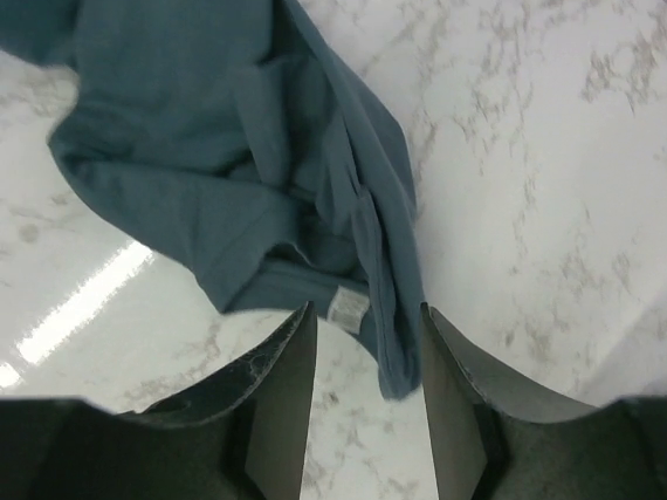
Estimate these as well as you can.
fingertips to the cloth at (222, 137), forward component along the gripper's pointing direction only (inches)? 7.4in
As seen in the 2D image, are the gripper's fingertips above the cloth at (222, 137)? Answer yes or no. no
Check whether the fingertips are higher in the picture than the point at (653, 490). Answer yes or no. yes
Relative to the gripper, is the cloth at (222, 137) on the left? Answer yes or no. yes
